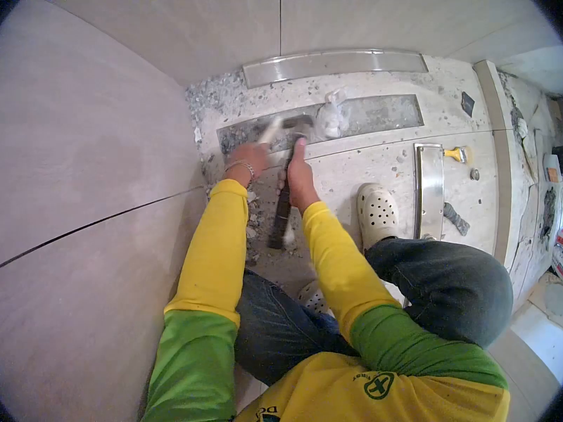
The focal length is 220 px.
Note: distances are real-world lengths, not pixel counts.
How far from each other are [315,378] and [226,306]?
0.156 metres

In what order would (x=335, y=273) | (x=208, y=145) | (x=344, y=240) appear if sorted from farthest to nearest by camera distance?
(x=208, y=145)
(x=344, y=240)
(x=335, y=273)

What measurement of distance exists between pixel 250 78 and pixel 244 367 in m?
0.632

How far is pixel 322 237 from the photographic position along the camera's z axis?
380mm

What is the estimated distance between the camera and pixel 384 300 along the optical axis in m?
0.283

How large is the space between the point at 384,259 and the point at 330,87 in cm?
45.2

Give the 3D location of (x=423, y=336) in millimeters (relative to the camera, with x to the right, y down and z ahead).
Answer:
(168, 146, 183)

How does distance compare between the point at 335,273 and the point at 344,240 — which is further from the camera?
the point at 344,240

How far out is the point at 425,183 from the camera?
524 mm

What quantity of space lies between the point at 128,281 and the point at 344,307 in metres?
0.309

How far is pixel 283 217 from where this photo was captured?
48.4 cm

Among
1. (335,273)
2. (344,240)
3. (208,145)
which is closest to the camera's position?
(335,273)

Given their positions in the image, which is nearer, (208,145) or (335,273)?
(335,273)

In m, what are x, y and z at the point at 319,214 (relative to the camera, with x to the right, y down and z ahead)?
(0.069, 0.006, 0.398)

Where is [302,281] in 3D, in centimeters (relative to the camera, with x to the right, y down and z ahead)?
(6.1, 20.5, 61.4)

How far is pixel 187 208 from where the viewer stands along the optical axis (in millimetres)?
420

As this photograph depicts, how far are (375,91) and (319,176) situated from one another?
0.304m

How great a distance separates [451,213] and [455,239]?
127 mm

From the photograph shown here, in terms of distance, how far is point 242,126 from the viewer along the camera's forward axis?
0.561m

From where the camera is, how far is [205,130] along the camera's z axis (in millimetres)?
531

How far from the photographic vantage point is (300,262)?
1.978 feet

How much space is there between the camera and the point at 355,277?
327 mm
